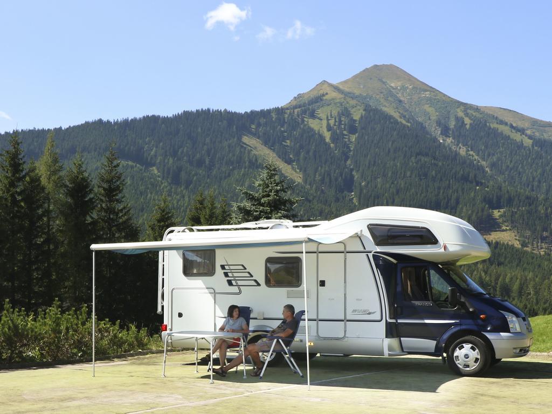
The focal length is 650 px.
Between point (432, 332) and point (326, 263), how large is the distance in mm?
2209

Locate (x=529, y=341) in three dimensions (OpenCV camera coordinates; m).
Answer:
(4.34, 2.31, 11.09)

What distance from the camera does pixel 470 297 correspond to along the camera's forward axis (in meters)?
11.1

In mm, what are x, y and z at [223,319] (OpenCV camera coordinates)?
(-1003, 2167, 12453)

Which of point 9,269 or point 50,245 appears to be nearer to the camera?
point 9,269

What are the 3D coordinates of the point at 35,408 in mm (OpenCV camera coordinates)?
(-3053, 2566, 8211)

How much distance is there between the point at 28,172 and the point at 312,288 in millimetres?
32367

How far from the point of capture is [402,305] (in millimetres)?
11336

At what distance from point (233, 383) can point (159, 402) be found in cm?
207

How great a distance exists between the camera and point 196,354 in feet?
39.3

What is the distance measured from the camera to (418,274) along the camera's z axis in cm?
1145

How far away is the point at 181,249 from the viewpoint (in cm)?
1282

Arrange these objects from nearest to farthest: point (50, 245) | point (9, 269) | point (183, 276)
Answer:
point (183, 276), point (9, 269), point (50, 245)

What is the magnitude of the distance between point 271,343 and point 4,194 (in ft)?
105

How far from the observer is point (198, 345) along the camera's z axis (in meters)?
12.6

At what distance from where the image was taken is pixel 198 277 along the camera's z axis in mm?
12844

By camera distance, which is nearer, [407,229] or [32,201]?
[407,229]

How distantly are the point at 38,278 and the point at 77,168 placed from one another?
309 inches

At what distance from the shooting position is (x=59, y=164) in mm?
50406

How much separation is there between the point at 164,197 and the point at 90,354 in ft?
128

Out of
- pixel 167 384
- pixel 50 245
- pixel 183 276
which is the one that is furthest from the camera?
pixel 50 245

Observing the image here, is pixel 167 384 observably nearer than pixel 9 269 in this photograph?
Yes

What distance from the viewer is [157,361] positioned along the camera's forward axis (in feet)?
45.8
